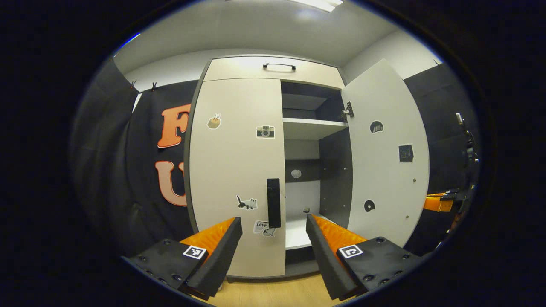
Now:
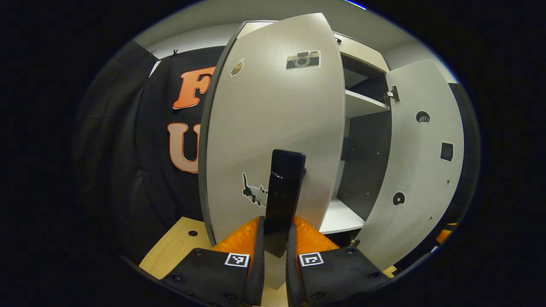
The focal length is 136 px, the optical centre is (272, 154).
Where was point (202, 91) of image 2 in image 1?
[182, 130]
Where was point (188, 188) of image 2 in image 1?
[181, 221]
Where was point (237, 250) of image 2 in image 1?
on the gripper
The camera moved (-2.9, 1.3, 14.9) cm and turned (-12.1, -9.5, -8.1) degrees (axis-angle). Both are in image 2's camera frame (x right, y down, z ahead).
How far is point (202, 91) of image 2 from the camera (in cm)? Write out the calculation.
Match in image 1: (182, 130)
Lens distortion: too large to triangulate
Depth by eye ≈ 56.4 cm
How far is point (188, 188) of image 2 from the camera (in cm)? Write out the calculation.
Match in image 1: (181, 221)
Lens distortion: too large to triangulate
Depth by eye ≈ 67.6 cm
